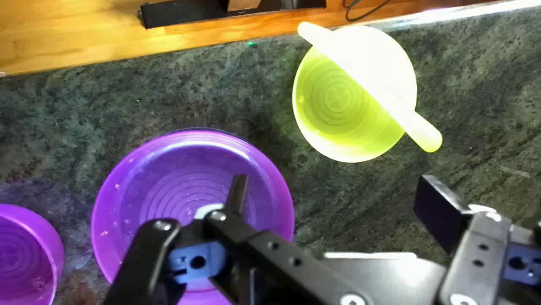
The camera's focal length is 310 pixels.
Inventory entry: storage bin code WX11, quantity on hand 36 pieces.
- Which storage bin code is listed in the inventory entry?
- The listed storage bin code is WX11.
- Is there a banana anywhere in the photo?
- No, there isn't one.
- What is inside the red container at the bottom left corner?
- That container is purple, not red, and it looks empty.
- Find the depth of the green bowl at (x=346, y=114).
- around 32.5 cm
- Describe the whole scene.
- A dark, mottled countertop holds several colourful round containers, seen from above, with a wooden surface along the top edge. One is yellow-green with a pale stick-like utensil resting across its rim, and the others are purple. The dark parts of a gripper reach in from the bottom and right.
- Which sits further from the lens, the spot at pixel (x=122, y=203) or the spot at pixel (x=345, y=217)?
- the spot at pixel (x=345, y=217)
